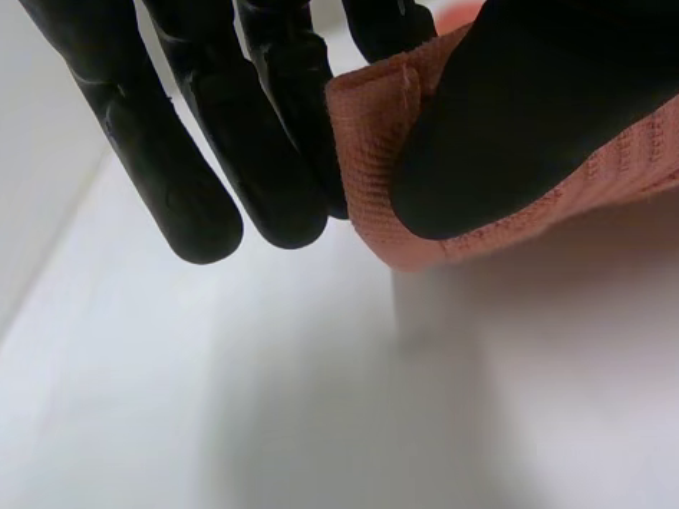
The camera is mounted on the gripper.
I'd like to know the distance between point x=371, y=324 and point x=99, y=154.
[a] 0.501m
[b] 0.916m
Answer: a
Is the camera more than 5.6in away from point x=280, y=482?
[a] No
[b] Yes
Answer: b
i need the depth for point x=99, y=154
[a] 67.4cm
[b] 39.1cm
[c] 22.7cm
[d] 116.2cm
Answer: a
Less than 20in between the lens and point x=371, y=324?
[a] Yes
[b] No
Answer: a
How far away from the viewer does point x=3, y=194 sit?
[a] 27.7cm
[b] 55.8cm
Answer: b
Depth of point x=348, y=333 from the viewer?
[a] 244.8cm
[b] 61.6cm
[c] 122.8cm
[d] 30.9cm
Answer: d
